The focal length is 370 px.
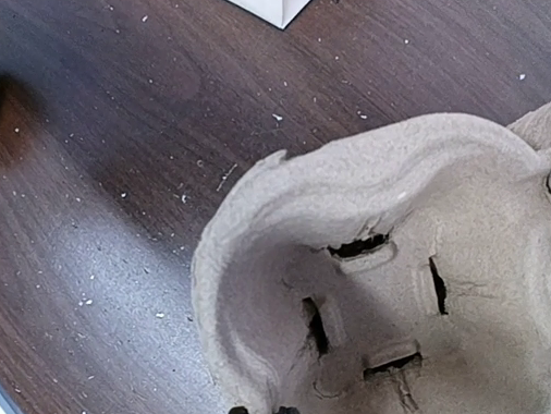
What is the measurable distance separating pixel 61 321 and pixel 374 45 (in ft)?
0.864

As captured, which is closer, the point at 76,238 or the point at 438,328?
the point at 438,328

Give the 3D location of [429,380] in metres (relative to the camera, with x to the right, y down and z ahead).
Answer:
(0.051, 0.056, 0.104)

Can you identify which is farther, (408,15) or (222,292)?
(408,15)

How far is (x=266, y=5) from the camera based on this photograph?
0.637ft

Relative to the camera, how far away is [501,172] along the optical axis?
0.294 feet

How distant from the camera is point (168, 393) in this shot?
19.5cm

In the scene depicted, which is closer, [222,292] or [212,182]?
[222,292]

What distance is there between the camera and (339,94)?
0.201 metres

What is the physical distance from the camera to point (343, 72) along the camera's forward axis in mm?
202

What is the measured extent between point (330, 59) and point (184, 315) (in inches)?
6.67

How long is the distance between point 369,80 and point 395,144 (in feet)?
0.447

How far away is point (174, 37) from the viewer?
21.7cm

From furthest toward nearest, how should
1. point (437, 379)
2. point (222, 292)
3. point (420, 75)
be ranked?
point (420, 75), point (437, 379), point (222, 292)

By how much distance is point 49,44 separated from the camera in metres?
0.231

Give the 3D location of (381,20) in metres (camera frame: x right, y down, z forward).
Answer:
(0.066, -0.115, 0.202)

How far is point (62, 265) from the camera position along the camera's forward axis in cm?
21.1

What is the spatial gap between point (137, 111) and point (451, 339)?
0.207 metres

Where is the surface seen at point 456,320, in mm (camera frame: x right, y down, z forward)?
(62, 38, 112)

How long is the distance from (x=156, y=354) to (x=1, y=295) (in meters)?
0.135

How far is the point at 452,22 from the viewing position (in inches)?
7.76

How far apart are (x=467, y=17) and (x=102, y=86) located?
0.797 ft

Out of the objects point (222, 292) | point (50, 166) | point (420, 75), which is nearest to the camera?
point (222, 292)
